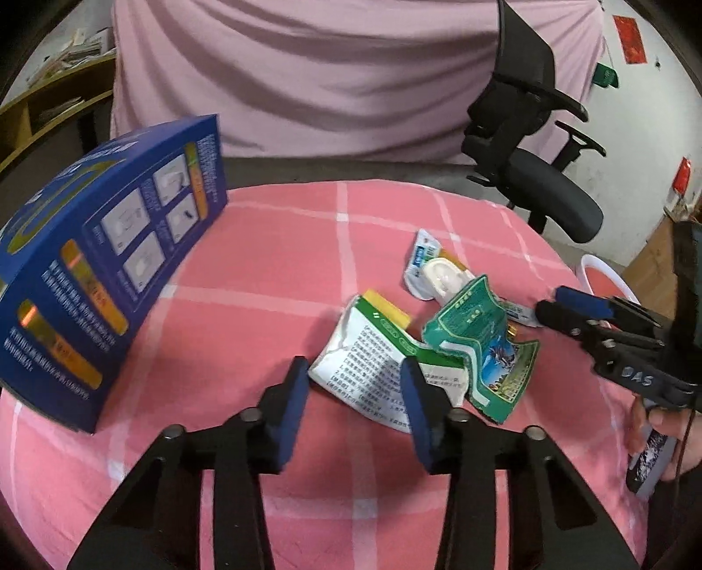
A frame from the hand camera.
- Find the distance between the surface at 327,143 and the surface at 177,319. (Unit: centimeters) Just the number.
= 86.7
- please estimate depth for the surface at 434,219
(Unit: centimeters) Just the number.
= 23.8
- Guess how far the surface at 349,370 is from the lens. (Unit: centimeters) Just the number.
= 10.8
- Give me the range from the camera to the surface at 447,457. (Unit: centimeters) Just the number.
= 6.1
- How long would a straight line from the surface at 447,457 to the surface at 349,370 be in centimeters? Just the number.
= 5.6
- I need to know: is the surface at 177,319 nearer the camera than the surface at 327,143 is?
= yes
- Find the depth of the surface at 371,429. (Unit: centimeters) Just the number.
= 10.4
